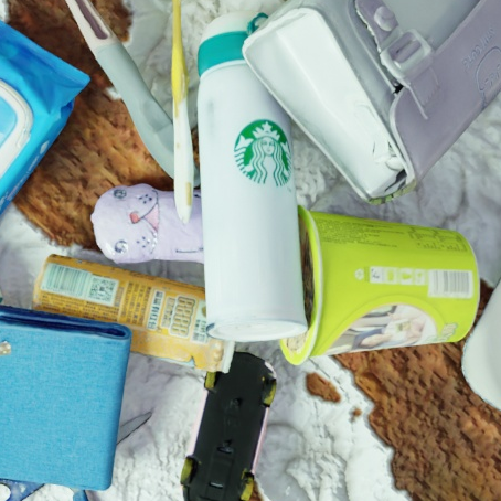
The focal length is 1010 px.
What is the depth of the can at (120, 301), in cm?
72.6
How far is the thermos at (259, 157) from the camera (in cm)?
69.1
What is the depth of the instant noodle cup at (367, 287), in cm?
71.5
